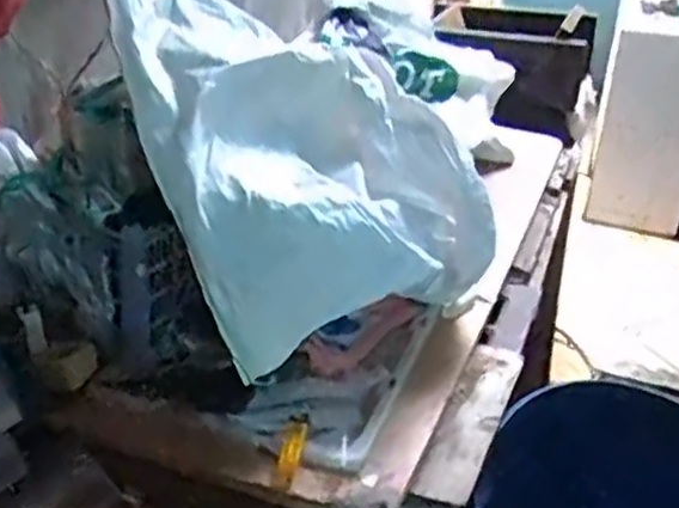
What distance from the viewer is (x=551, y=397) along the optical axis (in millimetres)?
1281

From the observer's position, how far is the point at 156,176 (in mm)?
931

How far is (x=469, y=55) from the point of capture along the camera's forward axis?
177.7 cm

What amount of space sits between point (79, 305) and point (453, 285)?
487mm

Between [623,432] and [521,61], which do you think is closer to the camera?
[623,432]

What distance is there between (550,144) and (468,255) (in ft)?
2.379

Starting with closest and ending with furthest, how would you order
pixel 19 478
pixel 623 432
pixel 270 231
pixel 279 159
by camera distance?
pixel 19 478 → pixel 270 231 → pixel 279 159 → pixel 623 432

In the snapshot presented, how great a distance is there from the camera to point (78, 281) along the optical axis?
3.320 ft

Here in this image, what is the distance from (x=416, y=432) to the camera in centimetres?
94.0

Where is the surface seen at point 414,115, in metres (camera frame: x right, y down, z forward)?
(0.103, -0.192, 1.112)

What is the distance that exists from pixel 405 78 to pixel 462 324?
622 millimetres

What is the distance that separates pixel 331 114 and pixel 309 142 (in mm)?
55

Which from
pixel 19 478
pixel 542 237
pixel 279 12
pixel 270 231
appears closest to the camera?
pixel 19 478

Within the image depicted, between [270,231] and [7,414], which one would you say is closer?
[7,414]

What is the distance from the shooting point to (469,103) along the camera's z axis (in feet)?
5.356

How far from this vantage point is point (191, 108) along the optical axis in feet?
3.077

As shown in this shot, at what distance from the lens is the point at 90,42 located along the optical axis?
1181 millimetres

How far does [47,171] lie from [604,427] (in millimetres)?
902

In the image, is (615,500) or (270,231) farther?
(615,500)

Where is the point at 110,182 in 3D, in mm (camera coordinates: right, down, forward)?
(-283, -89, 992)

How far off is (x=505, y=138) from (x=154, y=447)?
1.059 metres

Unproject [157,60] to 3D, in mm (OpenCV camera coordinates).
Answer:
(-218, -232, 959)

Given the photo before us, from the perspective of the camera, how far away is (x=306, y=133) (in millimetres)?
1139
